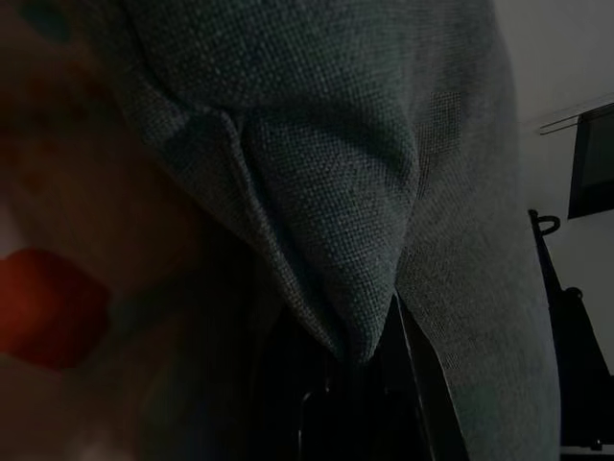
the point at (504, 326) minus the point at (377, 270) depth = 1.8 inches
lens-to-point at (443, 425) distance = 2.5 inches
which farther the point at (277, 265) or the point at (457, 101) = the point at (457, 101)
estimated depth of the point at (374, 87) = 2.4 inches
